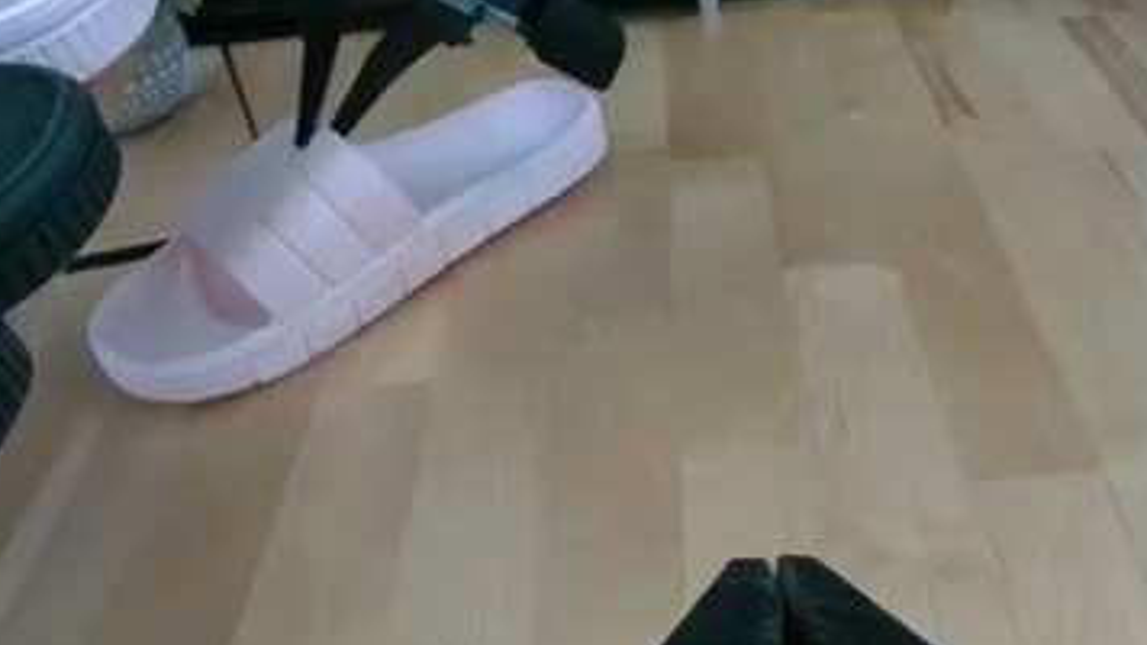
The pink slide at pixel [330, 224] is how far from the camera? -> 409 millimetres.
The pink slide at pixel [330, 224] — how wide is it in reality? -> 86 millimetres.
